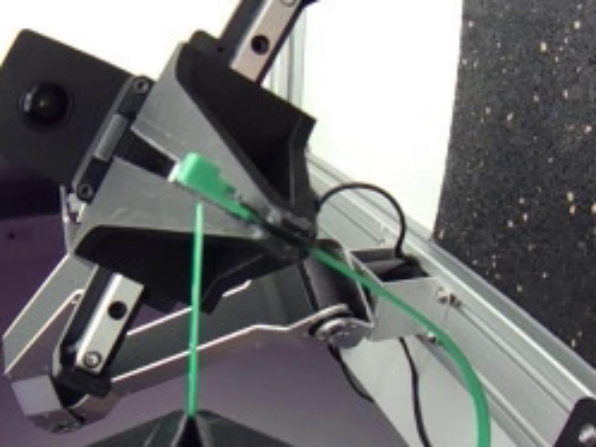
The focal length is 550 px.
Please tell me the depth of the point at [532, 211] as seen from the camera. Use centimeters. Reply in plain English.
The distance from the camera to the point at [532, 211] is 38.1 cm.
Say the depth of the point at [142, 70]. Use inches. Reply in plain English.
The point at [142, 70] is at a depth of 28.1 in.
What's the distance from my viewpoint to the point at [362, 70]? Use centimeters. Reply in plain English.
Relative to the camera, the point at [362, 70] sits at a depth of 61.1 cm.
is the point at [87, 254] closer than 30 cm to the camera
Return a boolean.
true
